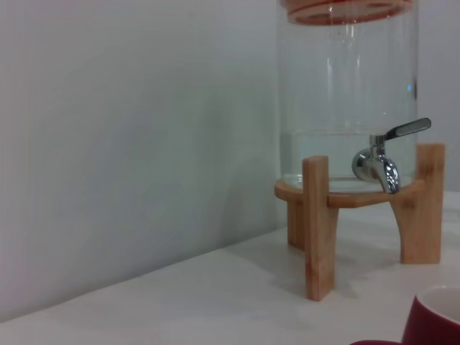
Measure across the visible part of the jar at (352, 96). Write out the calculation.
Actual span ≈ 14.1 cm
Edges: (279, 96), (416, 96)
Span in the image = 416 − 279 = 137 px
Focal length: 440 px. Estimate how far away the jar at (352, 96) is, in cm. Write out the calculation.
Distance = focal length × actual span / span in the image = 440 × 14.1 / 137 = 45.3 cm
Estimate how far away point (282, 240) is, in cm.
61.7
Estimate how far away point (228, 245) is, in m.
0.614
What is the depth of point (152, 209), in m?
0.524
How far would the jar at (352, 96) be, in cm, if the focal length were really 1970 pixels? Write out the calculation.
Distance = focal length × actual span / span in the image = 1970 × 14.1 / 137 = 202.8 cm
